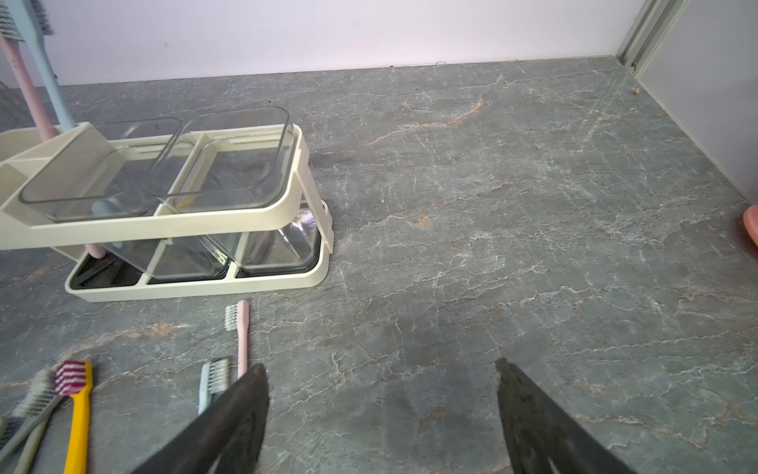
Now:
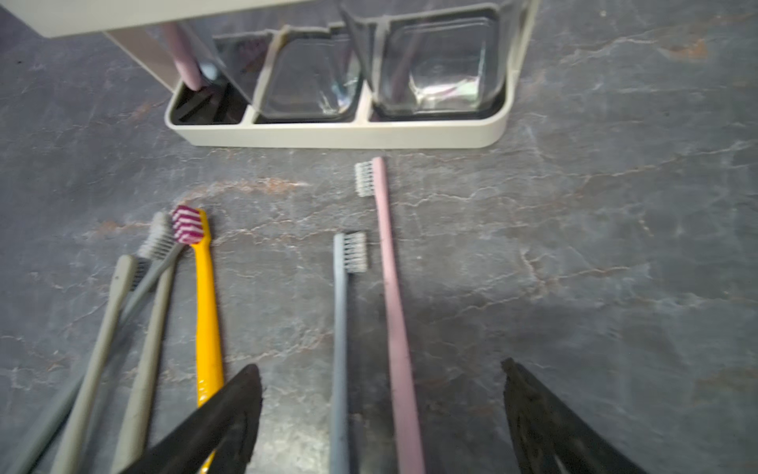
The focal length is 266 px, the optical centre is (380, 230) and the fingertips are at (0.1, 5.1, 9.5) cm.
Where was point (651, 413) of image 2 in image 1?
[397, 449]
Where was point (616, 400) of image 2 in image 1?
[379, 446]
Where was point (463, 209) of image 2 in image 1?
[299, 330]
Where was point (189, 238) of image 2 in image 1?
[70, 389]
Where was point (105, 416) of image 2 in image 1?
out of view
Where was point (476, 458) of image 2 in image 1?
out of view
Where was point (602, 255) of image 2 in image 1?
[376, 349]
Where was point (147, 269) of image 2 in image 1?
[17, 428]
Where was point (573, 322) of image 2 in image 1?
[358, 398]
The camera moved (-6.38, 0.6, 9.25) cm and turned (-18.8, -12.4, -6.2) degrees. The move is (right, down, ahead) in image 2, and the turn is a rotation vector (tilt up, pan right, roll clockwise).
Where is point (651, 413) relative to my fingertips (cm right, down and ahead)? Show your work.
In image 1: (397, 449)
Lens distortion: small
Without the rotation = (397, 449) rotated by (18.8, 12.4, 6.2) degrees = (432, 337)
Shift in x = 432 - 651 = -219 px
Pixels from centre = 432 - 380 = 52 px
Depth = (focal length * move right - pixels from centre * move ahead) / shift = (266 * (-6.38) - 52 * 9.25) / (-219) = (-1697.08 - 481) / (-219) = -2178.08 / (-219) = 9.9 cm
Right of the camera ≈ 10.1 cm
Down from the camera ≈ 6.4 cm
Offset = (right, down, depth) - fingertips = (10.1, 6.4, 9.9) - (0.1, 5.1, 9.5) = (10.0, 1.3, 0.4) cm
Between the fingers? no
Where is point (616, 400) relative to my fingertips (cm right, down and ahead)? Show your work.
In image 1: (379, 446)
Lens distortion: small
Without the rotation = (379, 446) rotated by (18.8, 12.4, 6.2) degrees = (417, 332)
Shift in x = 417 - 616 = -199 px
Pixels from centre = 417 - 380 = 37 px
Depth = (focal length * move right - pixels from centre * move ahead) / shift = (266 * (-6.38) - 37 * 9.25) / (-199) = (-1697.08 - 342.25) / (-199) = -2039.33 / (-199) = 10.2 cm
Right of the camera ≈ 9.0 cm
Down from the camera ≈ 6.1 cm
Offset = (right, down, depth) - fingertips = (9.0, 6.1, 10.2) - (0.1, 5.1, 9.5) = (8.9, 1.0, 0.7) cm
Between the fingers? no
